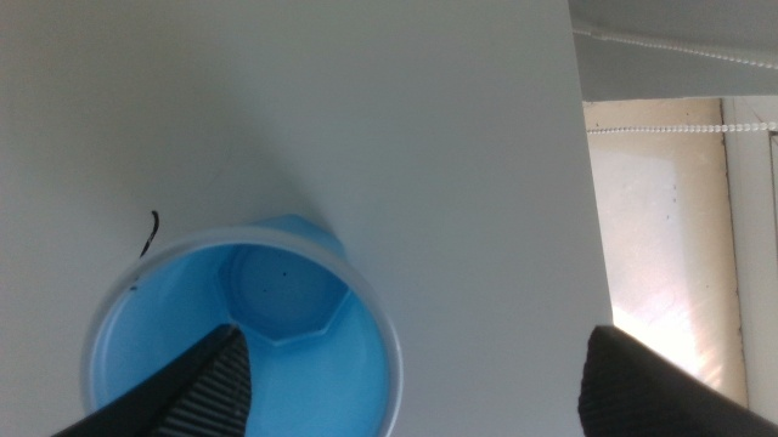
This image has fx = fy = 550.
- Which way is the cup at (292, 363) from the fingertips, left or right, and how far?
- 0.039 metres to the left
- Approach-axis distance from fingertips to the cup at (292, 363), please.
- 0.061 metres
